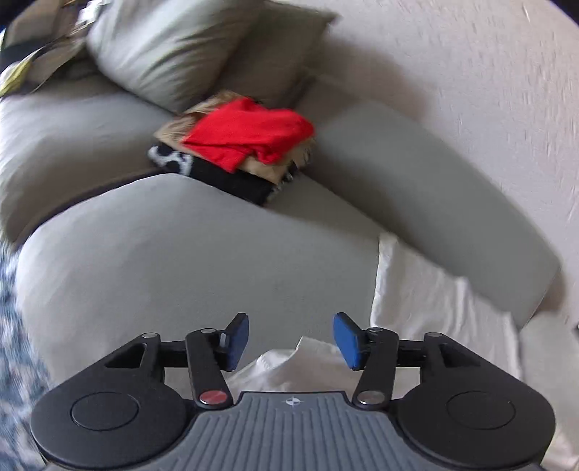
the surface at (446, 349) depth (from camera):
3.1in
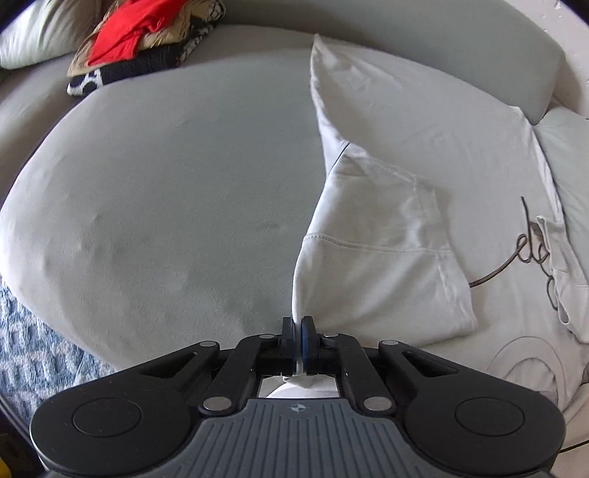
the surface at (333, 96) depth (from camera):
11.7in
